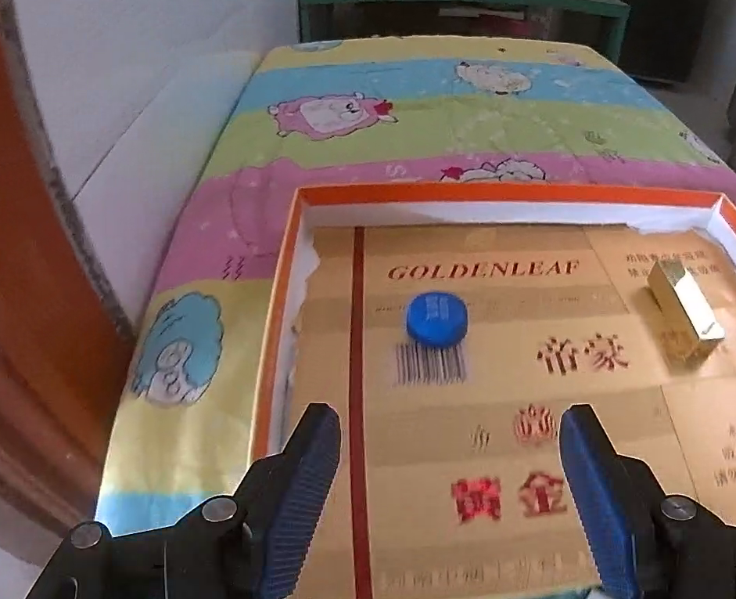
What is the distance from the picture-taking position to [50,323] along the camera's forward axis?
20.5 cm

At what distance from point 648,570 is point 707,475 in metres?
0.164

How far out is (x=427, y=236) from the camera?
0.297 metres

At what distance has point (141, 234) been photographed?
0.302 meters

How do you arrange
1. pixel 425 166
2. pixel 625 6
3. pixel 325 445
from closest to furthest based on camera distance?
pixel 325 445, pixel 425 166, pixel 625 6

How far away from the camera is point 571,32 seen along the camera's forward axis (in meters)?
1.961

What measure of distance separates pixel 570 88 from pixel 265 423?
504 mm

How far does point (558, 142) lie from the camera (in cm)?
38.9

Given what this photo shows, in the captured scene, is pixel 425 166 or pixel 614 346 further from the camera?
pixel 425 166

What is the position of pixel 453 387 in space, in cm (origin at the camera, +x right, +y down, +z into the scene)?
(3.8, 4.0, 21.6)

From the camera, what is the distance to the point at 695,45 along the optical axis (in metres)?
1.701

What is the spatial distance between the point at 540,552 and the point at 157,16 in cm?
40.9

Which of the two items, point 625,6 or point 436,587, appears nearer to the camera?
point 436,587

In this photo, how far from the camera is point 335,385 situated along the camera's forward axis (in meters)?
0.221

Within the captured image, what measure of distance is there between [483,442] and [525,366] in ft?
0.151

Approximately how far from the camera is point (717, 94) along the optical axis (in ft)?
5.717

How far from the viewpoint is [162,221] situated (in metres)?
0.335

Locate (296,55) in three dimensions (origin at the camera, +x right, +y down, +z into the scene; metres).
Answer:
(-0.108, -0.328, 0.595)

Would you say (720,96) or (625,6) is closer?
(625,6)

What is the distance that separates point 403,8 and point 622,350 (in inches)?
70.42

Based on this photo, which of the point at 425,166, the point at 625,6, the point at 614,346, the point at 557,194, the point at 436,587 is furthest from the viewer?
the point at 625,6

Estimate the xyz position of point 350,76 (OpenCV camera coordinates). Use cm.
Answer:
(-2.7, -25.3, 51.1)

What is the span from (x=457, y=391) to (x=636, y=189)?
0.625 ft
